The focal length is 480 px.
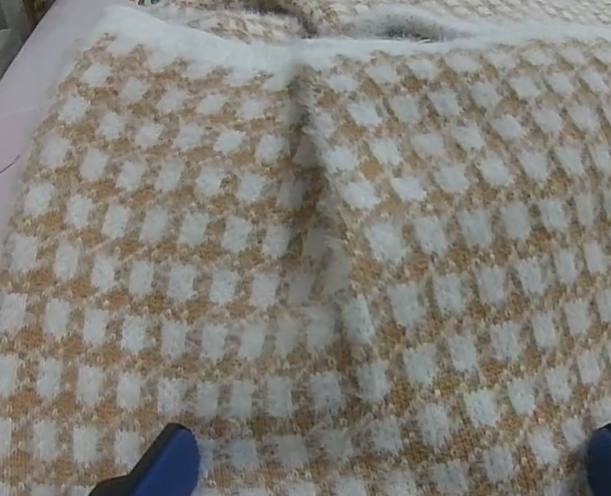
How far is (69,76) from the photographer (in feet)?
0.411

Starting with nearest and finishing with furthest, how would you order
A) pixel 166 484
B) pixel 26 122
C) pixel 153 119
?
pixel 166 484 → pixel 153 119 → pixel 26 122

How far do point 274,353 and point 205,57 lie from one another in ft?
0.312

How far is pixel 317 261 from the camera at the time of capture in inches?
4.39

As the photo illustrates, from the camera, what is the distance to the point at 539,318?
99mm

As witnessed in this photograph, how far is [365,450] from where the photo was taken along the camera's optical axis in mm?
94

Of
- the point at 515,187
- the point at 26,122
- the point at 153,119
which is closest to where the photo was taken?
the point at 515,187

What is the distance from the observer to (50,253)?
0.110m

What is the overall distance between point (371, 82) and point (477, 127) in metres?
0.032

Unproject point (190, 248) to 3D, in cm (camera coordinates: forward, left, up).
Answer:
(12.0, 2.9, 0.0)

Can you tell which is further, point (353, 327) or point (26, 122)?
point (26, 122)

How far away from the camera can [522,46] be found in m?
0.127

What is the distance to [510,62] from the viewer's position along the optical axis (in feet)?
0.404

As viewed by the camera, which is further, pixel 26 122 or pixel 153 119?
pixel 26 122

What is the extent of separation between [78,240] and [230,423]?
0.059 metres

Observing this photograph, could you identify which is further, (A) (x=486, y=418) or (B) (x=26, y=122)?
(B) (x=26, y=122)

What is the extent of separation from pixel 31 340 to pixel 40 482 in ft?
0.108

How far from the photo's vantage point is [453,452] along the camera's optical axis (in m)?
0.090

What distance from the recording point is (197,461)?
0.096 meters

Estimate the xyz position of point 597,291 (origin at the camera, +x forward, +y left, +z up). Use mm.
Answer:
(100, -69, -9)

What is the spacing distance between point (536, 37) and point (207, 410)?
14.3 cm

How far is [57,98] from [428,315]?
0.118 meters

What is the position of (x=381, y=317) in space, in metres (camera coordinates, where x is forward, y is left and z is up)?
(0.099, -0.016, -0.014)
